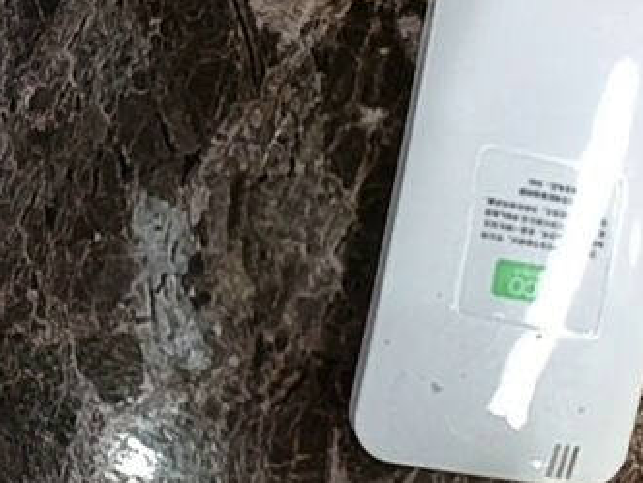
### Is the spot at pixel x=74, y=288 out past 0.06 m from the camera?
yes

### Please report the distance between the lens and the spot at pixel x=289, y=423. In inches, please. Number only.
5.4

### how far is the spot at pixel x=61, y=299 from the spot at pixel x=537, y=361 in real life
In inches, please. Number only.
3.9

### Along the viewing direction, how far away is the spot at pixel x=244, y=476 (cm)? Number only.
13.8

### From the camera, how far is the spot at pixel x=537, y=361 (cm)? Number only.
11.7

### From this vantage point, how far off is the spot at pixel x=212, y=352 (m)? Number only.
0.138

